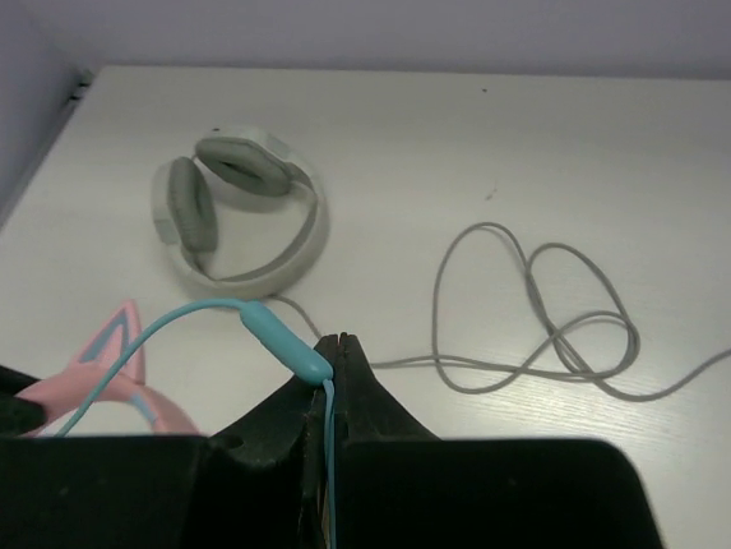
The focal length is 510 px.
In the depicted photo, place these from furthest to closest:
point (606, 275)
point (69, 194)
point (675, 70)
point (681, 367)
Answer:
point (69, 194) > point (675, 70) > point (606, 275) > point (681, 367)

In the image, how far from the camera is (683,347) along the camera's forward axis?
0.453 metres

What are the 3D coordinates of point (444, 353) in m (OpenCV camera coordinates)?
(0.077, 0.076, 0.491)

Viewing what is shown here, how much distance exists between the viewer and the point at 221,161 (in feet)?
1.877

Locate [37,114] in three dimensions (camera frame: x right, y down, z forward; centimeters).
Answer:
(-52.2, -25.5, 78.9)

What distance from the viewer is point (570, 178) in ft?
1.824

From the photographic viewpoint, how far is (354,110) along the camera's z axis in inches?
26.09

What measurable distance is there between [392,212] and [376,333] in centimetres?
14.7

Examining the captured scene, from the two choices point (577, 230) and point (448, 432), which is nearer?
point (448, 432)

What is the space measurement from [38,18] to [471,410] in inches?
33.24

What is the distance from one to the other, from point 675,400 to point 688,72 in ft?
1.280

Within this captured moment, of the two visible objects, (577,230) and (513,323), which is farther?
(577,230)

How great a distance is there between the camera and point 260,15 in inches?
26.05

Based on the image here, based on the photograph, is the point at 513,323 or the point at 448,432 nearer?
the point at 448,432

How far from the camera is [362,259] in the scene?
1.823 feet

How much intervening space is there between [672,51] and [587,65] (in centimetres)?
8.8

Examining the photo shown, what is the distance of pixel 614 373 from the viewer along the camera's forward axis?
45.0 centimetres

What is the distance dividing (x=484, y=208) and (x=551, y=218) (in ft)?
0.234

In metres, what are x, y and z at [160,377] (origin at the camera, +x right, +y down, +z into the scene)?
(-0.221, 0.110, 0.534)

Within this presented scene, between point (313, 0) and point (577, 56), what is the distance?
1.074 feet

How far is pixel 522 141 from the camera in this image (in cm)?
59.1

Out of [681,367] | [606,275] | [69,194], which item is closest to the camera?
[681,367]

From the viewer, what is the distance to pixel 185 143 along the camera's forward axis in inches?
27.28
